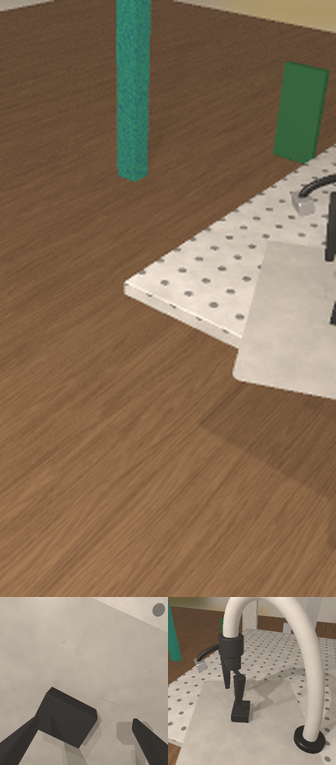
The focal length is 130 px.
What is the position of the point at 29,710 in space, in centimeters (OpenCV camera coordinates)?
(-9.1, 4.9, 21.3)

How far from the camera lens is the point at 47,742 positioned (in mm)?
228

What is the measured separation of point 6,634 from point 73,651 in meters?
0.099

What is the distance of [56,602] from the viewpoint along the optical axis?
172 mm

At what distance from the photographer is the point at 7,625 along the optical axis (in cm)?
18.1

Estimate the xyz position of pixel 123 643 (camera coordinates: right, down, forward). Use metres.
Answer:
(0.058, -0.054, 0.182)

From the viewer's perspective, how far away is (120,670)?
0.192 meters

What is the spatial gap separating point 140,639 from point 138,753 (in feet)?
0.647

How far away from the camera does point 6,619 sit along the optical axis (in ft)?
0.587

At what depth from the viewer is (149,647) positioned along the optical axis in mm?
183

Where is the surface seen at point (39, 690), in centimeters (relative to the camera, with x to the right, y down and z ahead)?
(-7.2, 1.6, 20.4)

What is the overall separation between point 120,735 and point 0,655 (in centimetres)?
23.2

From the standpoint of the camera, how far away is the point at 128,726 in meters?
0.216

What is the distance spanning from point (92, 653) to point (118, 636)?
1.73 inches

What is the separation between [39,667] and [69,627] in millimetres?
74

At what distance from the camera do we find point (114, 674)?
194mm

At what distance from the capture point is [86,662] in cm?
19.0

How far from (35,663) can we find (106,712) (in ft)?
0.448
